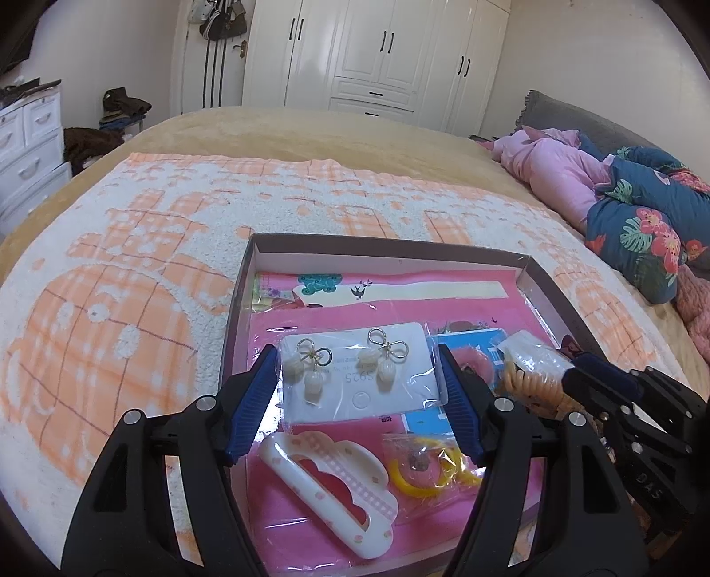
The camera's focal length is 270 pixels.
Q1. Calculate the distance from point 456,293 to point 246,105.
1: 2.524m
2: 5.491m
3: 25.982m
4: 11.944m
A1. 1

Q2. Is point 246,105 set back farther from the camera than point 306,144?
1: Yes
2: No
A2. 1

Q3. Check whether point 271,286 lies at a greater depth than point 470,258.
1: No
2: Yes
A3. 1

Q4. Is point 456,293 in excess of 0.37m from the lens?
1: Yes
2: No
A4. 2

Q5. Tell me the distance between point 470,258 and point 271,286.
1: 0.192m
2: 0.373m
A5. 1

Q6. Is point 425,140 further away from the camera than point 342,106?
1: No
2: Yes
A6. 1

